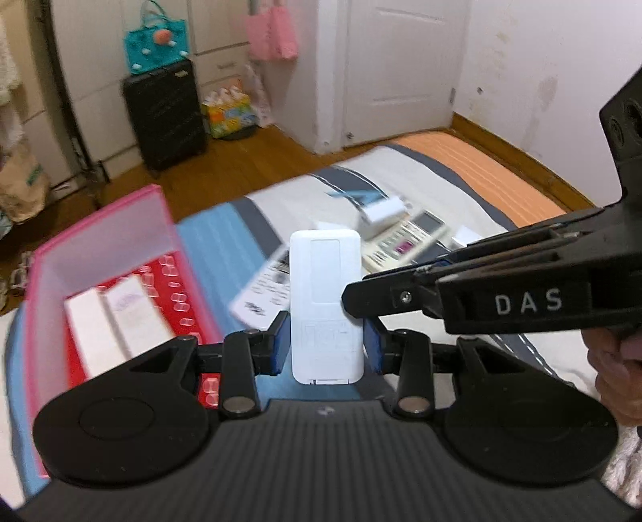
> Is the white remote near 325,297 or the pink box near 100,241 the nearer one?
The white remote is closer.
> Is pixel 127,70 or pixel 534,280 the nearer one?
Pixel 534,280 is closer.
> Is pixel 150,221 or pixel 205,66 the nearer one?
Pixel 150,221 is closer.
> What's the length of the vector from pixel 561,178 to the white remote near 325,297?
I get 172.8 cm.
